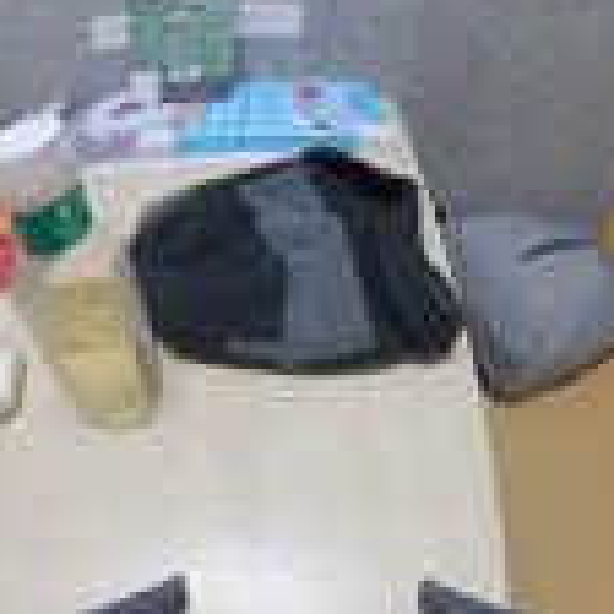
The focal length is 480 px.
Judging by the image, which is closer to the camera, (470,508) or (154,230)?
(470,508)

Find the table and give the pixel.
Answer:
[230, 518]

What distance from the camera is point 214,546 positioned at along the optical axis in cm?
24.5

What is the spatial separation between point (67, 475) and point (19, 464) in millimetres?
41

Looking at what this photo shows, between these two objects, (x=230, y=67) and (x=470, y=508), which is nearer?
(x=470, y=508)

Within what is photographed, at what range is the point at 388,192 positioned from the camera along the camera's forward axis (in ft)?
1.367

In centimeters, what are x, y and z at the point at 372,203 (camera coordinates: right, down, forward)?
(6.0, -9.7, 43.2)

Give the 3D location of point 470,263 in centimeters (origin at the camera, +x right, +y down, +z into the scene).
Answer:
(23.2, -6.6, 65.3)

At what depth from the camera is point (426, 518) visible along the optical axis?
0.264 meters

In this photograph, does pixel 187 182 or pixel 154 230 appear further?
pixel 187 182

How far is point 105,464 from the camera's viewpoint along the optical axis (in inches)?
10.77

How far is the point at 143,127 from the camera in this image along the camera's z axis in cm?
53.0

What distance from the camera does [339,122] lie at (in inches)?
21.81

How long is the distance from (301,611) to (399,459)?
11.6cm

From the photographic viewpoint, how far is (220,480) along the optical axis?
0.898ft

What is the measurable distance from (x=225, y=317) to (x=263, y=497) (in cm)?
12.0

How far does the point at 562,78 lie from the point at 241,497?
2.566 feet

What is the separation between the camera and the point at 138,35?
1.716 ft
